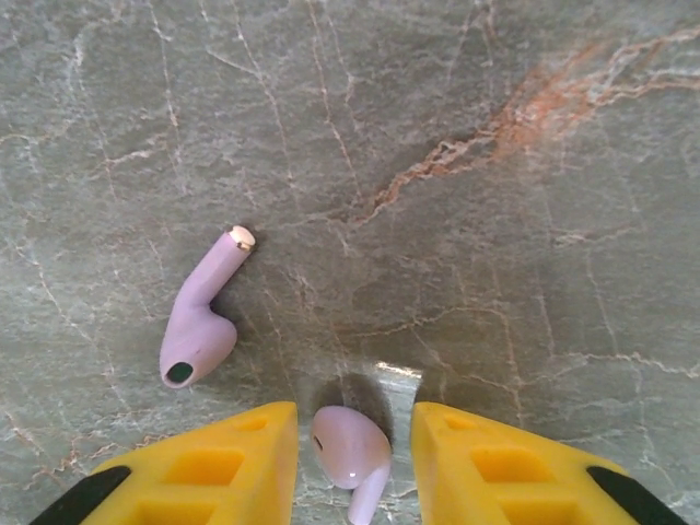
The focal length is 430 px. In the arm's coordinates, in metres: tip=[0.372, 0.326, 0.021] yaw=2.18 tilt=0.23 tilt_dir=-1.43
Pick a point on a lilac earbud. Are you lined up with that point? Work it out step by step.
Lilac earbud: at (350, 443)
Where the gripper would land: (356, 419)
Offset right in the picture ≈ 0.001 m
Offset up in the picture ≈ 0.001 m
Picture right, in the arm's axes = (cos(yaw), sin(yaw)) = (cos(2.18), sin(2.18)) = (-0.572, 0.820)
Picture up, in the arm's axes = (-sin(yaw), cos(yaw)) = (-0.820, -0.572)
Move = offset right * picture right + offset up * picture up = 0.001 * (-0.572, 0.820) + 0.001 * (-0.820, -0.572) = (-0.001, 0.000) m
Goal = tip + move = (0.372, 0.326) + (-0.001, 0.000) = (0.371, 0.326) m
Length of the move = sqrt((-0.001)^2 + 0.000^2) = 0.001 m
Lined up (within 0.02 m)? 0.001 < 0.02, so yes
